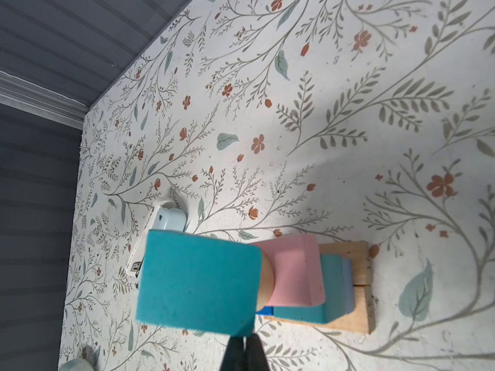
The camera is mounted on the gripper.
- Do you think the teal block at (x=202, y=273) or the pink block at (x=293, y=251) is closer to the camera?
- When the teal block at (x=202, y=273) and the pink block at (x=293, y=251) are compared by distance to the camera, the closer is the teal block.
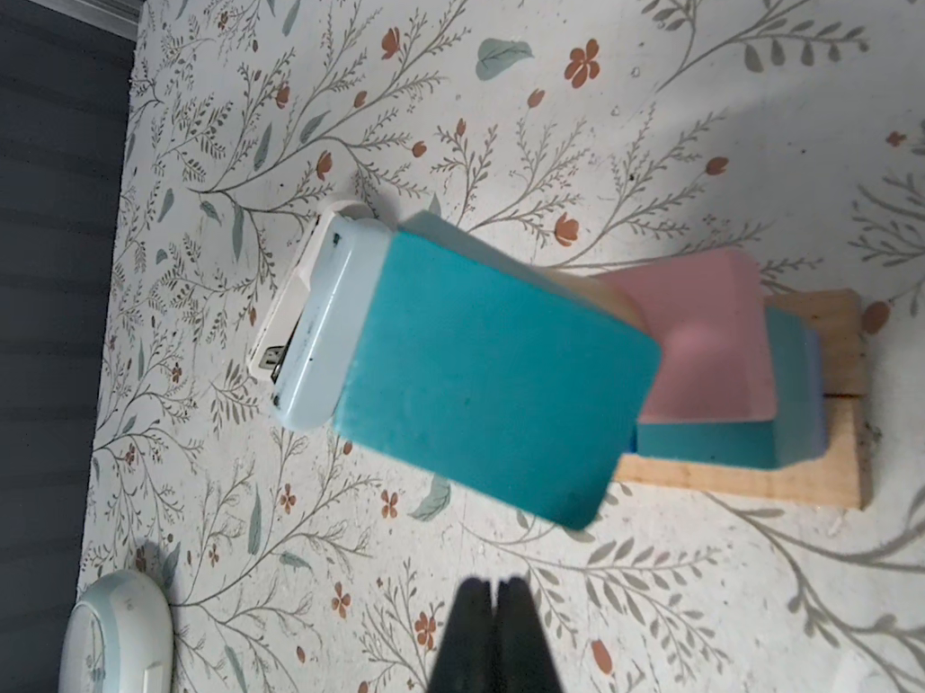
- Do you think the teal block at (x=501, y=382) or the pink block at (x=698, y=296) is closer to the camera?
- When the teal block at (x=501, y=382) and the pink block at (x=698, y=296) are compared by distance to the camera, the closer is the teal block.
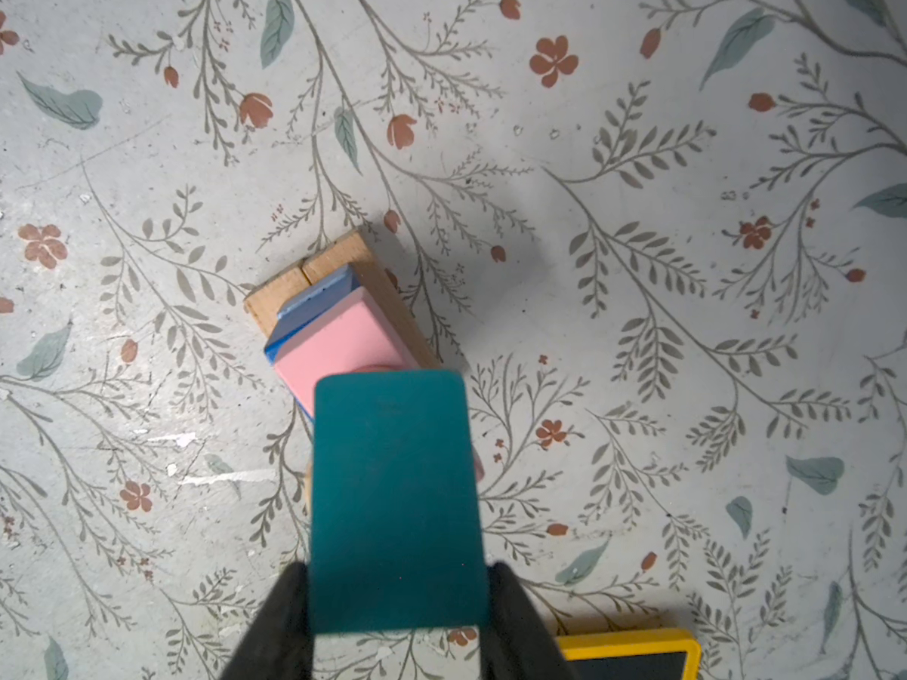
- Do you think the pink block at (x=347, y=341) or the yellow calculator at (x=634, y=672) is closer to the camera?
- When the pink block at (x=347, y=341) and the yellow calculator at (x=634, y=672) are compared by distance to the camera, the closer is the pink block.
